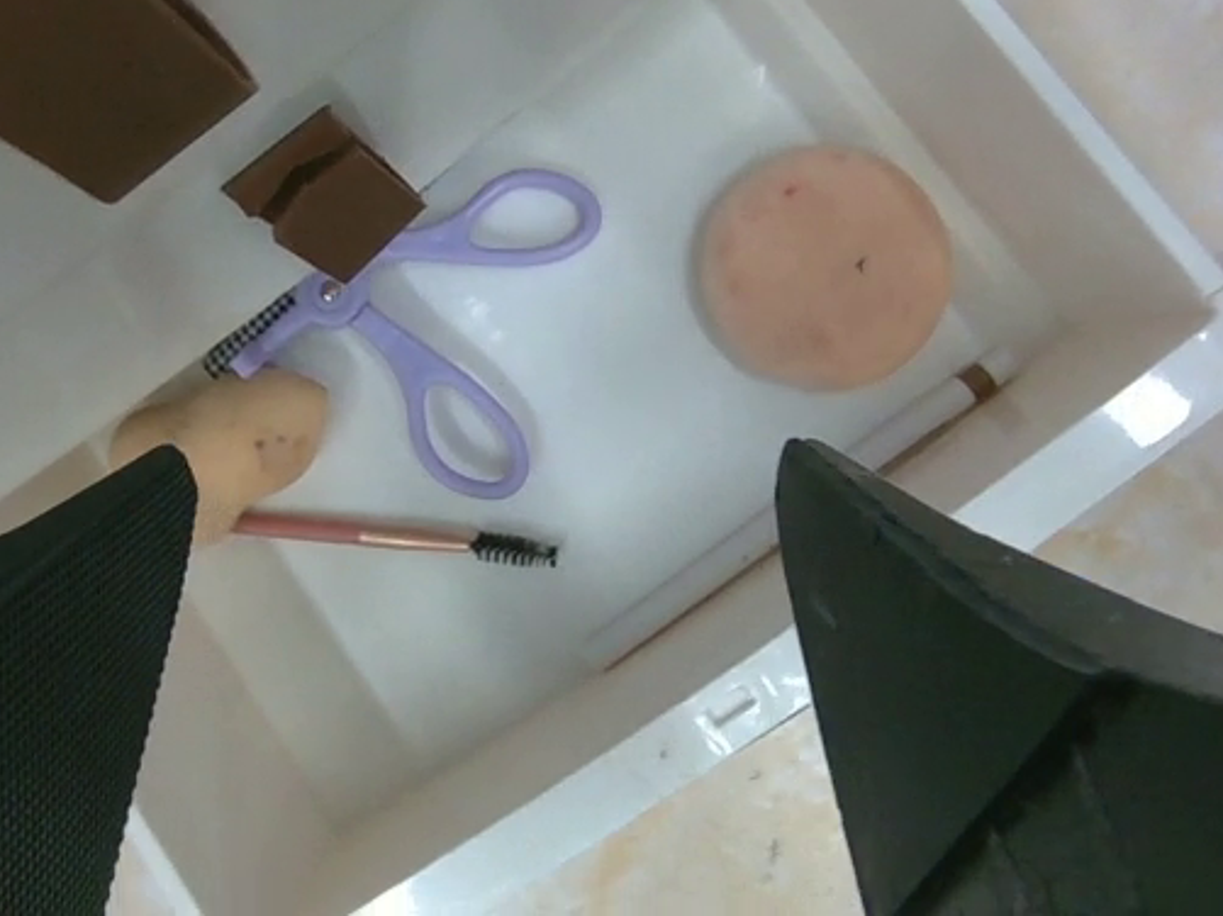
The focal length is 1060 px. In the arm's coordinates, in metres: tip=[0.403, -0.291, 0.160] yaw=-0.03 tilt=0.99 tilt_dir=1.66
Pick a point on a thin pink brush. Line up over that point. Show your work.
Thin pink brush: at (500, 549)
Spot straight below the gripper: (572, 460)
Offset right in the picture ≈ -0.018 m
Offset up in the picture ≈ -0.023 m
Picture right, in the arm's axes = (cos(yaw), sin(yaw)) = (cos(-0.03), sin(-0.03)) = (1.000, -0.030)
Picture up, in the arm's axes = (-sin(yaw), cos(yaw)) = (0.030, 1.000)
Move = offset right * picture right + offset up * picture up = -0.018 * (1.000, -0.030) + (-0.023) * (0.030, 1.000) = (-0.019, -0.022) m
New position = tip + move = (0.403, -0.291) + (-0.019, -0.022) = (0.384, -0.313) m
Length of the move = sqrt((-0.019)^2 + (-0.022)^2) = 0.029 m
Lined up to begin with (within 0.02 m)? 0.029 >= 0.02, so no
